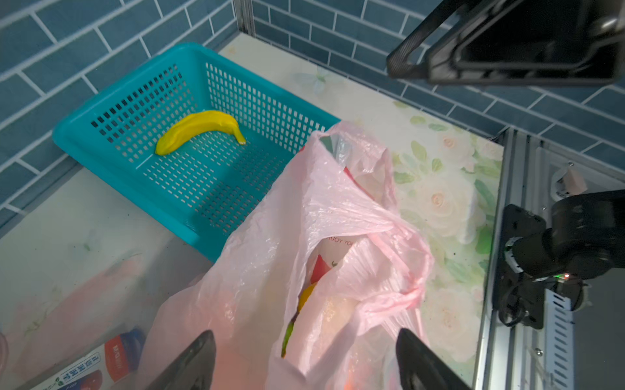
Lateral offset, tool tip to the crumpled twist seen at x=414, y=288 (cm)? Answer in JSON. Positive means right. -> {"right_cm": 8.3}
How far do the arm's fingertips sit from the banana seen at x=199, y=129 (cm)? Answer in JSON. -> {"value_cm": 43.8}
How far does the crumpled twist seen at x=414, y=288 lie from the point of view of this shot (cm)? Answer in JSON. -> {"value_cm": 16.1}
